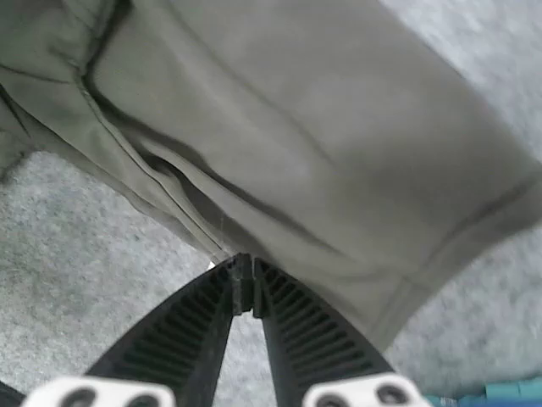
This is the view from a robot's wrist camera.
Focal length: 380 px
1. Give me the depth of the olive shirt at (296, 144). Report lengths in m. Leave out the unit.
0.188
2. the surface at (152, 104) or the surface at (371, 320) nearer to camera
surface at (152, 104)
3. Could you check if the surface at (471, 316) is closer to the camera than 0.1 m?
no
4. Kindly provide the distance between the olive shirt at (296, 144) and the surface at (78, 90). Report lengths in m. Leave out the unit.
0.105
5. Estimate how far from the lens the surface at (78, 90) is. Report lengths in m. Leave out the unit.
0.177
